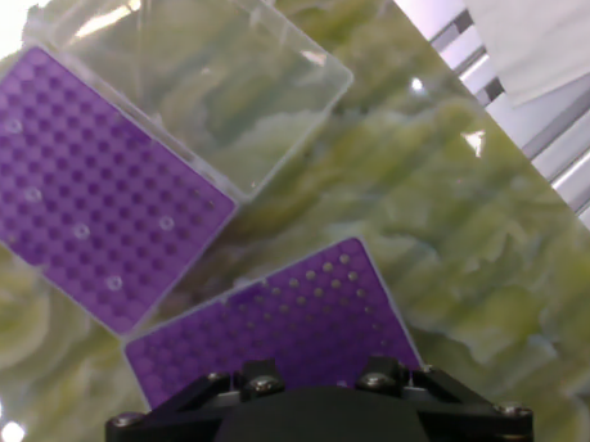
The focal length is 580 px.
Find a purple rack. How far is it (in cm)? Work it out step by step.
Pixel: (90, 199)
Edge pixels: (24, 259), (133, 122)
Span in the image = sqrt((133 - 24)^2 + (259 - 122)^2) = 175 px
Physical span ≈ 7.9 cm
Distance from the camera = focal length * physical span / span in the image = 580 * 7.9 / 175 = 26.2 cm
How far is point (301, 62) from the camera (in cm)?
31.9
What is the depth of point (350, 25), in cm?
32.1
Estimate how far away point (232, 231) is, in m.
0.315
